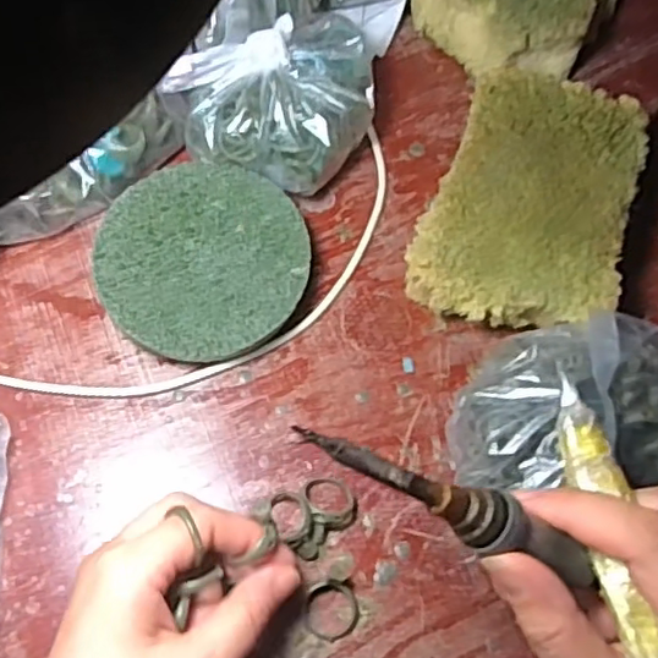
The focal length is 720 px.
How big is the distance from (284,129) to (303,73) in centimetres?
3.5

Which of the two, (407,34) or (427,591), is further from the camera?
(407,34)

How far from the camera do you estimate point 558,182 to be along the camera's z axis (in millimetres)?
388

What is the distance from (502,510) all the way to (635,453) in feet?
0.370

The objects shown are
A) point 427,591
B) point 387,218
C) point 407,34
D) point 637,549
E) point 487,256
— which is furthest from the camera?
point 407,34

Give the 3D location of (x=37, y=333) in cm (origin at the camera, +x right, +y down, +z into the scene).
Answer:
(-15.5, 0.2, 36.4)

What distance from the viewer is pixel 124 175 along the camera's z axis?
386mm

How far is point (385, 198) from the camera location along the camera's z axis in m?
0.423

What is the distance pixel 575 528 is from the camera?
260 mm

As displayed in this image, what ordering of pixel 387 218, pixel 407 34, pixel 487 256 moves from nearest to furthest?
pixel 487 256, pixel 387 218, pixel 407 34

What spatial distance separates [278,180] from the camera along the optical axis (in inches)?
15.31

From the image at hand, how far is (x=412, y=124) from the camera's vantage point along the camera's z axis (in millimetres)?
447

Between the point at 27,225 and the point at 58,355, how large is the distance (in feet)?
0.238

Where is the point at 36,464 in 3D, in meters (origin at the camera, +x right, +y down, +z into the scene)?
(-0.145, 0.067, 0.336)

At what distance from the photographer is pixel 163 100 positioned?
388 mm

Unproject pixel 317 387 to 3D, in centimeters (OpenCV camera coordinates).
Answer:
(-0.8, 3.0, 37.1)

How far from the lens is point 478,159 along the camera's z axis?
389 millimetres

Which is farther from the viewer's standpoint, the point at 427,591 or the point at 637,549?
the point at 427,591

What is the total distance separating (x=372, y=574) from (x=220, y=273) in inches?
6.42

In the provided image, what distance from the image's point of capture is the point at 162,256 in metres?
0.365

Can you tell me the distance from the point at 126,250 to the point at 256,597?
186 millimetres

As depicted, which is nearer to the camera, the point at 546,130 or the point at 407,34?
the point at 546,130

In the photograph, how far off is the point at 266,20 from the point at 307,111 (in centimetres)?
5.8
